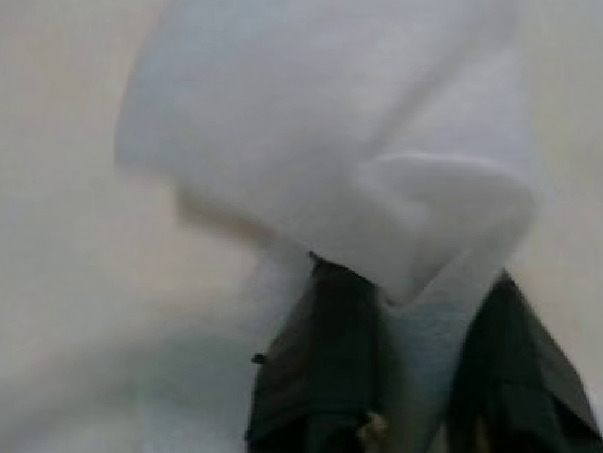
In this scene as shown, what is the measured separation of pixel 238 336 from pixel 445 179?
43 millimetres

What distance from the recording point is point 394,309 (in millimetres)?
78

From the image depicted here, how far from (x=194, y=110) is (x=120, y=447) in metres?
0.057

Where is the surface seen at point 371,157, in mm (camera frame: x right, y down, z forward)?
(10, -10, 81)

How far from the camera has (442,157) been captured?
8.1 centimetres

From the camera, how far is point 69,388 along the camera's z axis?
0.352ft

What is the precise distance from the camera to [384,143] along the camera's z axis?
0.269ft

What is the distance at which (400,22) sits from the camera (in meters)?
0.090

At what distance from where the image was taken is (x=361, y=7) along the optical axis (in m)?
0.092

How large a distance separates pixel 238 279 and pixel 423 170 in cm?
3.7

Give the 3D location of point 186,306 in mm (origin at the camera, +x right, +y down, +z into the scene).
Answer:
(-20, 14, 104)

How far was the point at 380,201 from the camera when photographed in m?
0.081

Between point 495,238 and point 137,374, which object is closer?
point 495,238

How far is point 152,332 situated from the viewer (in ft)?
0.347

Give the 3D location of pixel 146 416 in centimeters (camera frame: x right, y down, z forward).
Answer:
(-2.6, 3.1, 10.2)

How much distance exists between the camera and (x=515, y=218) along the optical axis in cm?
8.6

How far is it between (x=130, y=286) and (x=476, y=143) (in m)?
0.066

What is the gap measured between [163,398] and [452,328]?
53 millimetres

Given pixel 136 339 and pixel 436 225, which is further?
pixel 136 339

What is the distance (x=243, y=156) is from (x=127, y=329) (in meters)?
0.039
